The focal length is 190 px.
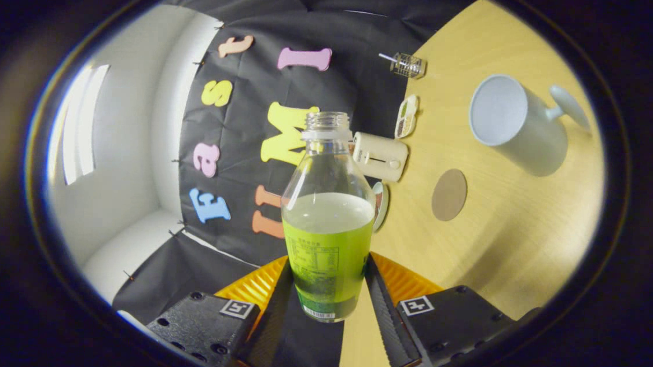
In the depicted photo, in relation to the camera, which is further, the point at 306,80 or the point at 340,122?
the point at 306,80

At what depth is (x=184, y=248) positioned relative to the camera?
3.066ft

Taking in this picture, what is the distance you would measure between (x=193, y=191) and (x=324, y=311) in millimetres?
1286

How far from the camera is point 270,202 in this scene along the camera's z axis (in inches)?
38.39

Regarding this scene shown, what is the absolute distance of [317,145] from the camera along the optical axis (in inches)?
4.16

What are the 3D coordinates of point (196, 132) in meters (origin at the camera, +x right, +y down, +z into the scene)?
(-0.800, -0.350, 0.896)

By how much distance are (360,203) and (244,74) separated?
1.044m

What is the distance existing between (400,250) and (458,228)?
0.231m

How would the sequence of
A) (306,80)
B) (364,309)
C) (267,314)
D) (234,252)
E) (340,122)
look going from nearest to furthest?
(267,314) → (340,122) → (364,309) → (306,80) → (234,252)

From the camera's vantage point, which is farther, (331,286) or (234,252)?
(234,252)

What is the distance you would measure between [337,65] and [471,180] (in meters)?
0.809

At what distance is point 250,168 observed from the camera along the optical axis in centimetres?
93.7

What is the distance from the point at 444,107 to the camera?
1.254 feet

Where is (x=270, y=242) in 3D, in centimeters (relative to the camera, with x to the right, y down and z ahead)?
(-33.5, 40.8, 103.3)

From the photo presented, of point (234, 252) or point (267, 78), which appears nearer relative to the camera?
point (267, 78)

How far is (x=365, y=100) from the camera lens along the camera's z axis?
0.750 m

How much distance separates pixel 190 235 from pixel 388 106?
62.38 inches

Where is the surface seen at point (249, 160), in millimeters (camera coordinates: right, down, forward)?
(-410, -137, 925)

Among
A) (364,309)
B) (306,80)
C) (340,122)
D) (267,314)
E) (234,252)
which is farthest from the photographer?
(234,252)

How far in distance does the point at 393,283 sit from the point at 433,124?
1.714 feet

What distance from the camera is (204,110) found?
84.3 centimetres

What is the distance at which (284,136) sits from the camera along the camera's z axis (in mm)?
866

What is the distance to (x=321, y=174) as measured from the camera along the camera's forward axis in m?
0.103
